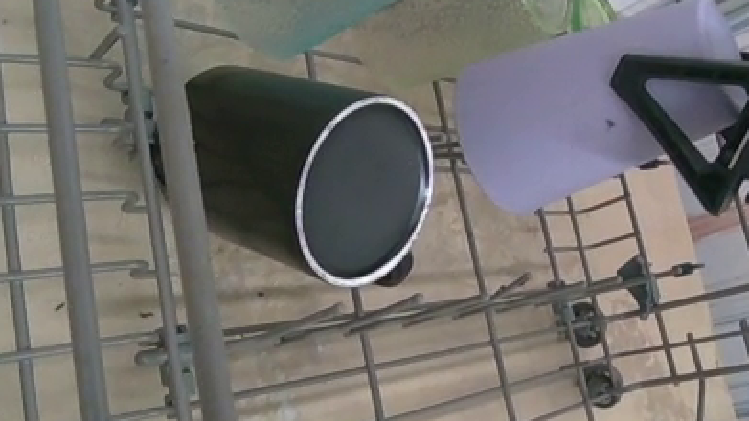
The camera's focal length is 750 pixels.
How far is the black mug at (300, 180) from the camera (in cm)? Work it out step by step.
Real size: about 7.3 cm
Endpoints: (284, 263), (320, 83)
Size in the image = sqrt((320 - 284)^2 + (263 - 83)^2) = 184 px
Distance from the camera = focal length * real size / size in the image = 750 * 7.3 / 184 = 29.8 cm
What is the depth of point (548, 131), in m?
0.363
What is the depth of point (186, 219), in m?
0.109
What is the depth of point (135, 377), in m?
0.334
